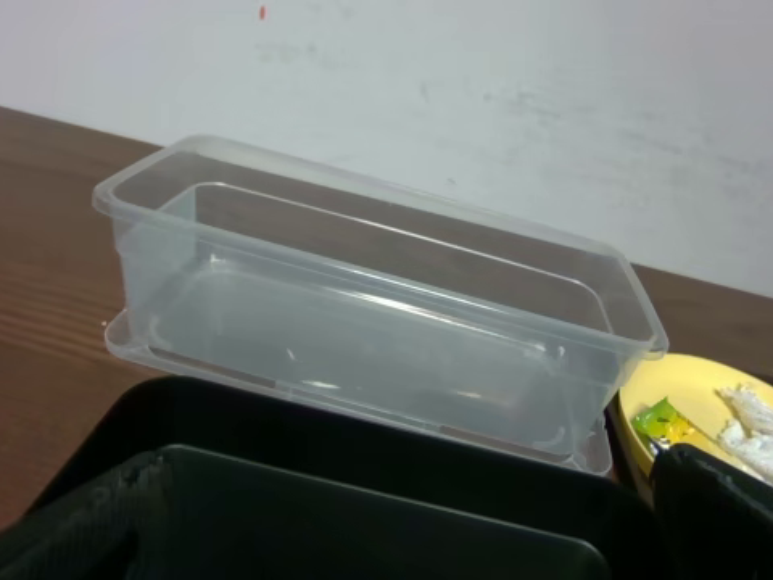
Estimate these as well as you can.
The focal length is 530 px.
Sideways adjustment for the yellow plate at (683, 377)?
A) 0.219 m to the right
B) 0.219 m to the left
-> A)
tcp to the yellow plate along the approach axis, how far
A) 0.273 m
B) 0.128 m
-> A)
